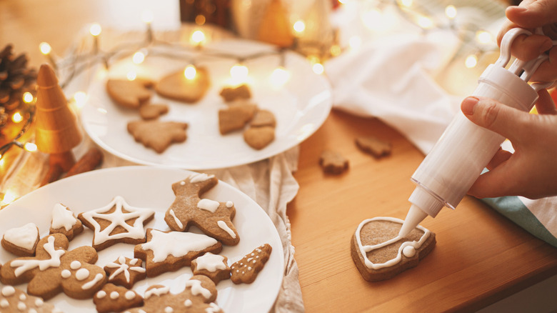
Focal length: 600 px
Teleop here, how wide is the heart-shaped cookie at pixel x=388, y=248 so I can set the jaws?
~7.2 centimetres.
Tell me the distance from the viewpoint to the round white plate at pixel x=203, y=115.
~66.8 centimetres.
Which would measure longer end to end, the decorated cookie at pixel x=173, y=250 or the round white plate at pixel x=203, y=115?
The round white plate.
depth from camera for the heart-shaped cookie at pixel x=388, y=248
~50.7 centimetres.
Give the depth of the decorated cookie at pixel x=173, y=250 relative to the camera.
~48.1 centimetres.
